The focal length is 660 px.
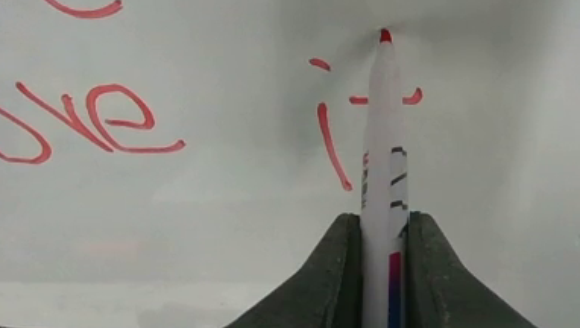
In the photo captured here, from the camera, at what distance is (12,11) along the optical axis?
0.624 ft

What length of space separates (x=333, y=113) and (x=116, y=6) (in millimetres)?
69

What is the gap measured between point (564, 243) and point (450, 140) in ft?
0.269

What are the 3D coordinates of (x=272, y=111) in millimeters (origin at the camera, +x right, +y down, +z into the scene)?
(-5, -17, 210)

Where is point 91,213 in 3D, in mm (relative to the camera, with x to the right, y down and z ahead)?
(-76, 19, 273)

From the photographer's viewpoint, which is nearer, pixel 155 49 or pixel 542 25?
pixel 542 25

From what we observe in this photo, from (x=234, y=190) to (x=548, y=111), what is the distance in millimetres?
116

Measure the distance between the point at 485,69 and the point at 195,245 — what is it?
0.504 ft

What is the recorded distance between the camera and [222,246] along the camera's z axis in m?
0.284

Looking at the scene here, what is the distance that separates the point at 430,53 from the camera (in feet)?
0.590

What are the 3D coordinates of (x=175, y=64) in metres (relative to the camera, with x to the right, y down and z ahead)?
(-0.033, -0.029, 0.199)

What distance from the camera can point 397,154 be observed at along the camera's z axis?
0.143 meters

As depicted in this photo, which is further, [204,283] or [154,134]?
[204,283]

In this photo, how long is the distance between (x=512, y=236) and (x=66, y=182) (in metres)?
0.171

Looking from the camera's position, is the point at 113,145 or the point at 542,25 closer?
the point at 542,25

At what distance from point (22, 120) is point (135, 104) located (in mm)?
43

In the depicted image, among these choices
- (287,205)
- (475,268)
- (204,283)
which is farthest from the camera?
(204,283)

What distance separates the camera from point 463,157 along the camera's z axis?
0.215m

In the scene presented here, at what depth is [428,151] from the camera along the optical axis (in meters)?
0.215

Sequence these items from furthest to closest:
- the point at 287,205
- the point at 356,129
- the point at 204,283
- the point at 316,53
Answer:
the point at 204,283 → the point at 287,205 → the point at 356,129 → the point at 316,53

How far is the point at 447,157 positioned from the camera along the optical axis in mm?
216

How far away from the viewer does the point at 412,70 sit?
0.610 ft

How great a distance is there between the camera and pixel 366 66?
187mm
